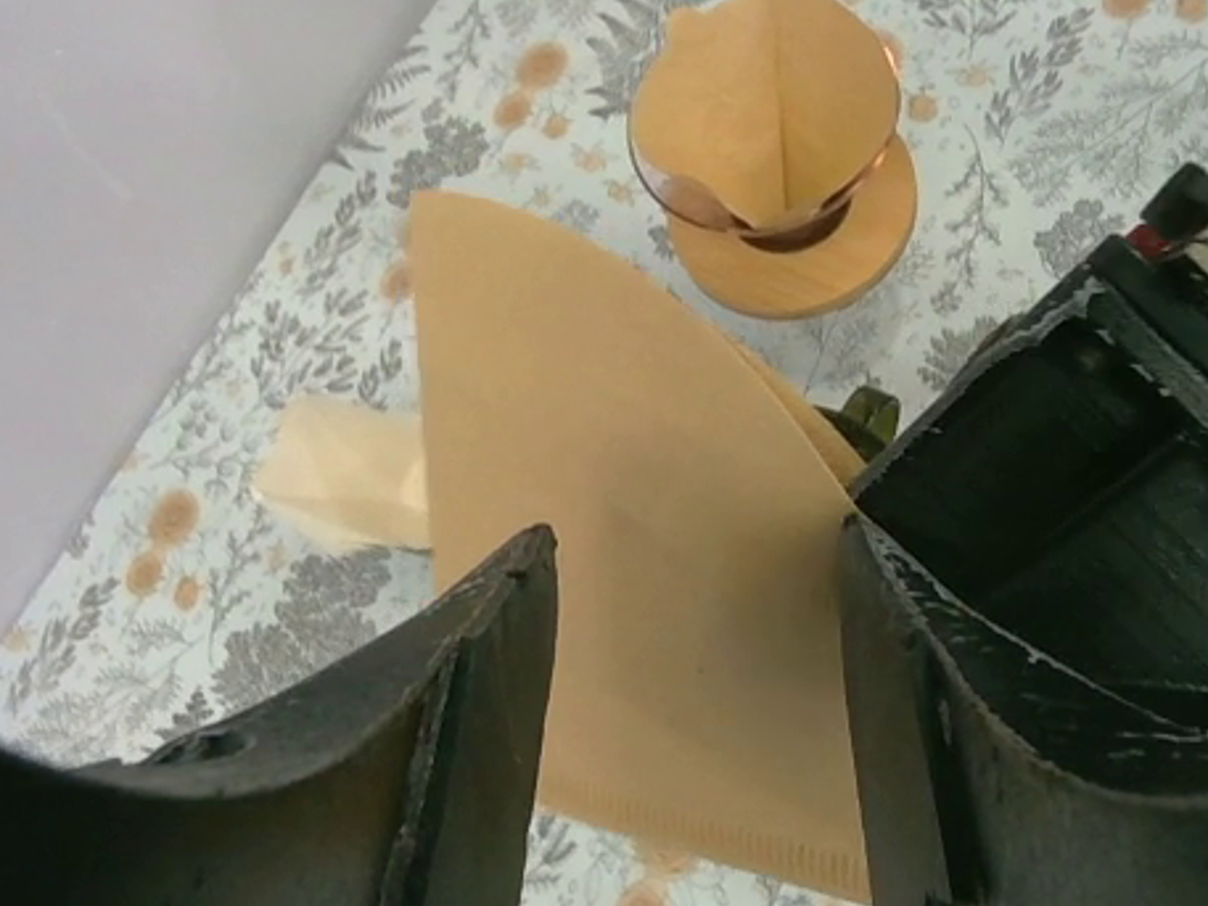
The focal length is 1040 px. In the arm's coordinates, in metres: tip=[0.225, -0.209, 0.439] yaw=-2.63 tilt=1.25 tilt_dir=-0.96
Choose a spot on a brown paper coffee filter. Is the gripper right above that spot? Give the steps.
Brown paper coffee filter: pixel (765, 99)
Where the gripper would land: (936, 739)
Gap right in the picture ≈ -0.039 m
Gap up in the picture ≈ 0.263 m
Picture right, in the arm's axes = (cos(yaw), sin(yaw)) = (cos(-2.63), sin(-2.63)) = (-0.872, -0.490)
Picture up, in the arm's axes = (-sin(yaw), cos(yaw)) = (0.490, -0.872)
Move = gap right × picture right + gap up × picture up = -0.039 × (-0.872, -0.490) + 0.263 × (0.490, -0.872) = (0.163, -0.210) m
Target = tip + move = (0.225, -0.209) + (0.163, -0.210) = (0.388, -0.419) m
Length of the move = √(0.163² + (-0.210)²) = 0.266 m
Lined up (within 0.02 m)? 0.266 ≥ 0.02, so no
